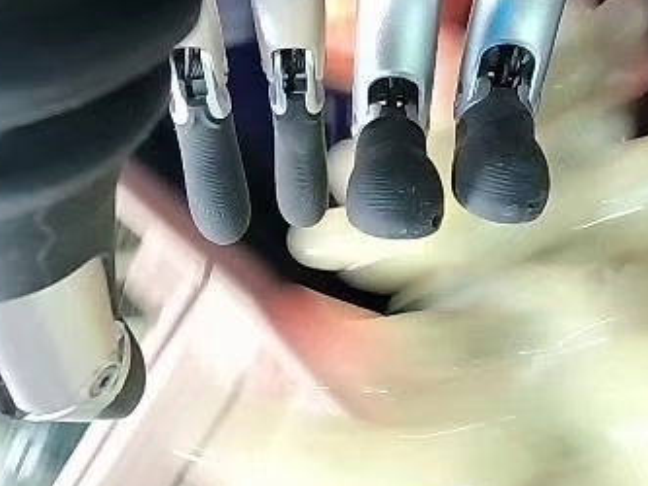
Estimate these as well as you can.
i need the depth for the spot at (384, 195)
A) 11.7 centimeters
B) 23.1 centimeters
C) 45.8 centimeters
A) 11.7 centimeters
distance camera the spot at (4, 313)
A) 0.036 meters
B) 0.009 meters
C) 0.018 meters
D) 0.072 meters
D) 0.072 meters
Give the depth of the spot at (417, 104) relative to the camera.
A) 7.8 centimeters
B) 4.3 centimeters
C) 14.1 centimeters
C) 14.1 centimeters
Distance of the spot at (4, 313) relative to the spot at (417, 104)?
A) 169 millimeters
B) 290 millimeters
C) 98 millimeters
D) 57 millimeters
C) 98 millimeters
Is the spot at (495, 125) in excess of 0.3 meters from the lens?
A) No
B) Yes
A) No
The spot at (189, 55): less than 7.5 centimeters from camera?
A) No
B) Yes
A) No
